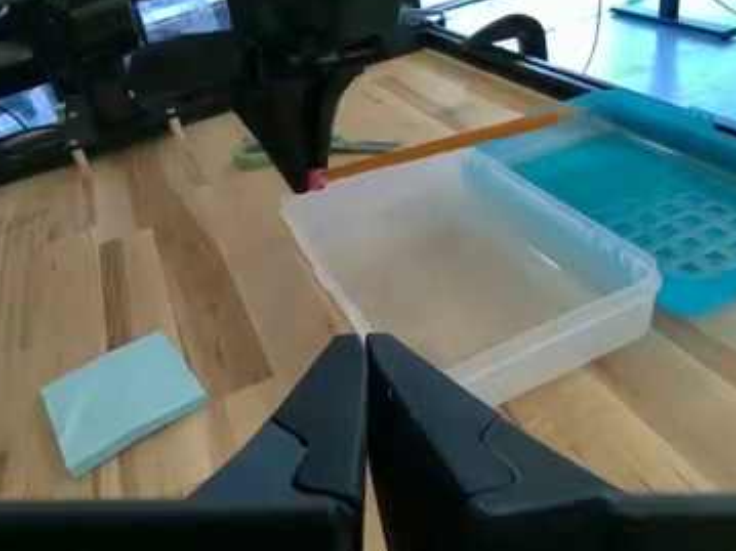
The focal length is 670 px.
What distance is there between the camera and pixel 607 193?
44.5 centimetres

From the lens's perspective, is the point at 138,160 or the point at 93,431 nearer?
the point at 93,431

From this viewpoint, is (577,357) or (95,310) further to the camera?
(95,310)

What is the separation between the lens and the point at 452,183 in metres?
0.481

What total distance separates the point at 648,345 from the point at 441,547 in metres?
0.296

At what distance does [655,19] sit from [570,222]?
3260 mm

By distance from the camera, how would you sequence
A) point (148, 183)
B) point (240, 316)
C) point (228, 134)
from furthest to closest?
point (228, 134), point (148, 183), point (240, 316)

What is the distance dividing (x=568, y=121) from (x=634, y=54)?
2.721 metres

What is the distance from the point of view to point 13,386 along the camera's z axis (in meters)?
0.387

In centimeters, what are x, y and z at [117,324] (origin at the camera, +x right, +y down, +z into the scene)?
(-16.3, 3.2, 42.2)

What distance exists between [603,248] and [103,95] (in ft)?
1.797

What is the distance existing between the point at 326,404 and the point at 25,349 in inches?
15.90

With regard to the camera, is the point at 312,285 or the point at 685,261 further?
the point at 312,285

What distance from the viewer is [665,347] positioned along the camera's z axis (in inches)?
13.12

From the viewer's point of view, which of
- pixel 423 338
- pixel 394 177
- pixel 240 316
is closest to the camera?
pixel 423 338

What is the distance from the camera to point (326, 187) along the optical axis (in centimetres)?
46.8

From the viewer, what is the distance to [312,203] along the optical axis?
1.487 feet

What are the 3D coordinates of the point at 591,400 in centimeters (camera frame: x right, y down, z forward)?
(10.0, 5.6, 31.4)

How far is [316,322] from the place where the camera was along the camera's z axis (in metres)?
0.391

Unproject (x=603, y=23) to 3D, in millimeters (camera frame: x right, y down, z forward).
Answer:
(1133, -1226, 3287)

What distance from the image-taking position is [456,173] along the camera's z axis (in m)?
0.477

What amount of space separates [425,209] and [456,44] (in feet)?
1.090

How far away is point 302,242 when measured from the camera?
0.438 metres
